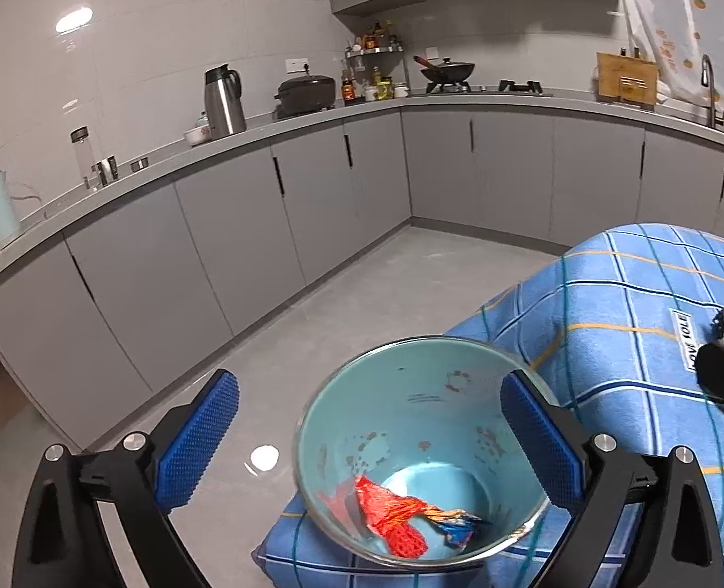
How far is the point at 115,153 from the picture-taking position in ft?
3.505

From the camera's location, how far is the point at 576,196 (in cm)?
123.7

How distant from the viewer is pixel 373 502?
33.4 cm

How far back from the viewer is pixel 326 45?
1705 mm

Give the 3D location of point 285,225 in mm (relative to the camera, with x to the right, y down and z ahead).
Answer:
(-303, -269, 1267)

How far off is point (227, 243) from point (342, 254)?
62.1 centimetres

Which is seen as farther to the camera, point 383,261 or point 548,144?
point 383,261

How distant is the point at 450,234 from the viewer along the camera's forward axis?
1.836m

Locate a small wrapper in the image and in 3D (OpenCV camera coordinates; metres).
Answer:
[400,514], at (0.045, 0.265, 0.332)

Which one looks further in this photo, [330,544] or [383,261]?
[383,261]

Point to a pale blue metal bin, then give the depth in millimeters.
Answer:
(422, 444), 414 millimeters

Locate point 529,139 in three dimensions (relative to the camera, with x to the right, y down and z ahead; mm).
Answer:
(759, -693, 1245)

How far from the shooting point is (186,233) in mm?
956

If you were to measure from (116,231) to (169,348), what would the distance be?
0.446m

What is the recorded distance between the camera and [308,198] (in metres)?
1.317

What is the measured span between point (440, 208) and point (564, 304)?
1.565m

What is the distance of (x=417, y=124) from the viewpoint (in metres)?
1.576

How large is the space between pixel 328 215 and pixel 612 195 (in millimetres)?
1297

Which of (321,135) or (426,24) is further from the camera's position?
(426,24)

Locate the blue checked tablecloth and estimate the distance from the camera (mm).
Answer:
[626,337], 243 mm
